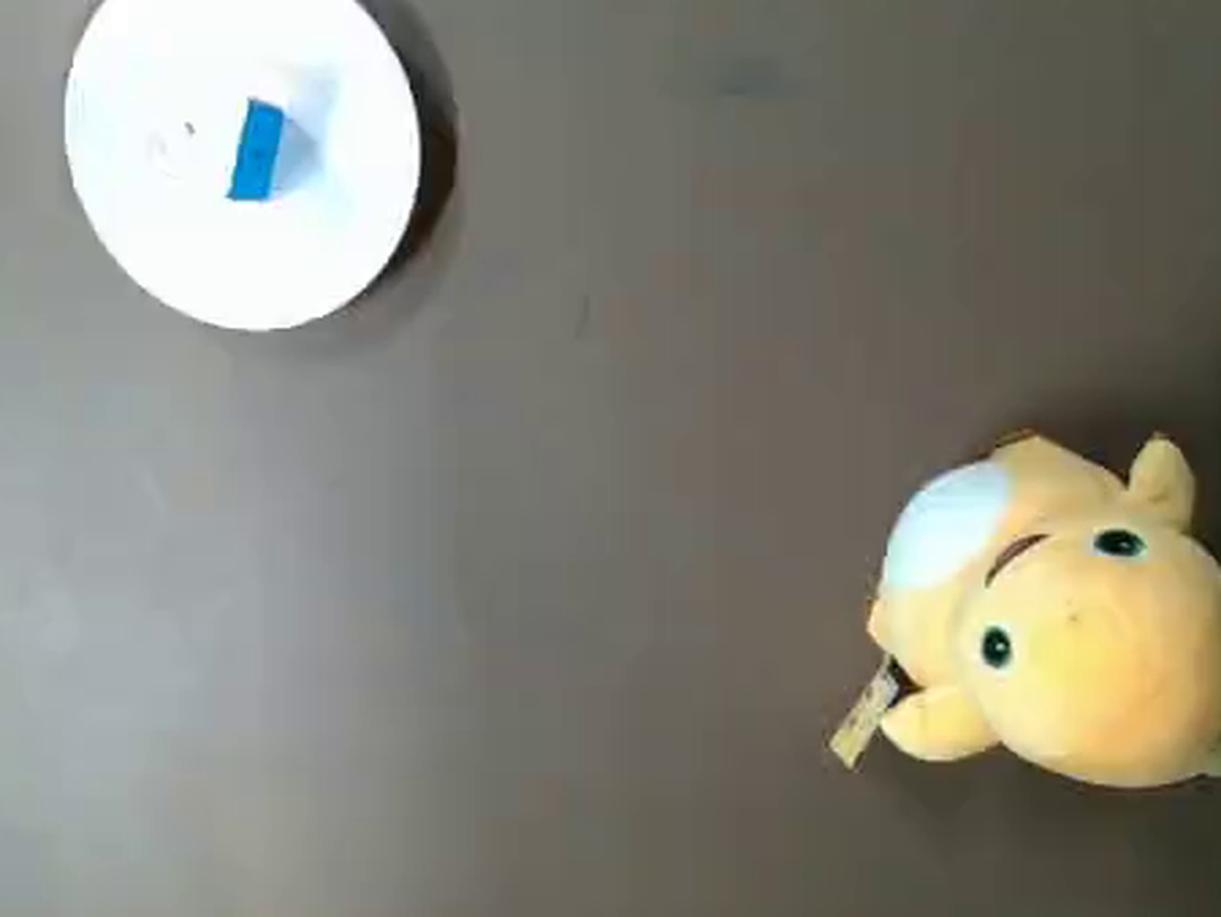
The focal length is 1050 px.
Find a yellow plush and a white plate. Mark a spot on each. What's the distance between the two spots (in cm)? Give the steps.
Yellow plush: at (1062, 628), depth ≈ 38.8 cm
White plate: at (204, 31), depth ≈ 53.2 cm
Difference in the image plane ≈ 48.5 cm
Depth difference = 53.2 - 38.8 = 14.4 cm
Total distance = √(difference in the image plane² + depth difference²) = √(48.5² + 14.4²) = 50.6 cm
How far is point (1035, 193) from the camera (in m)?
0.552
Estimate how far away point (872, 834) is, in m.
0.649
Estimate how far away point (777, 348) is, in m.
0.576
